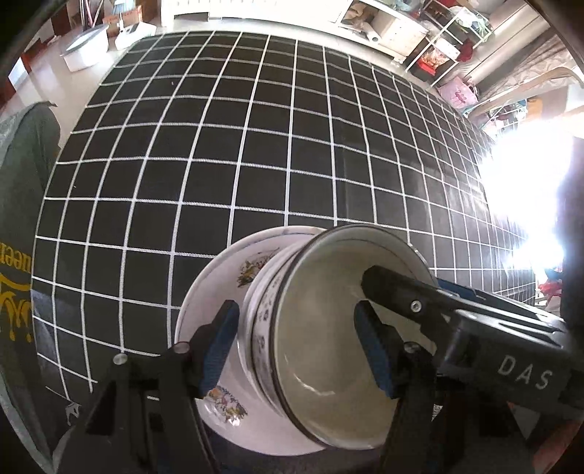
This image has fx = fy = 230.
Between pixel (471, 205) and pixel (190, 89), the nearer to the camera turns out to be pixel (190, 89).
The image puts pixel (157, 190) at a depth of 15.1 centimetres.
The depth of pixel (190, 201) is 15.8 centimetres.
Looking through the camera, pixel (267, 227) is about 16.9 centimetres away.
